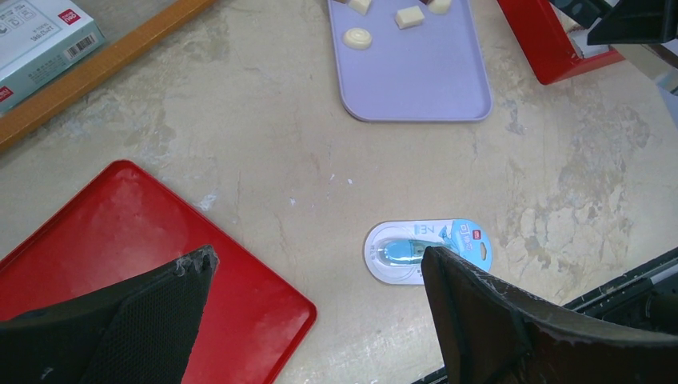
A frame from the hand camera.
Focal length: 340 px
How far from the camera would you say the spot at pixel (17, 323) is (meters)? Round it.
0.07 m
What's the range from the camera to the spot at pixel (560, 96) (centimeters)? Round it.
53 cm
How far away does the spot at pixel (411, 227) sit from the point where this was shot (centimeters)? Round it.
41 cm
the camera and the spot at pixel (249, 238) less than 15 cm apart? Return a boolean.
False
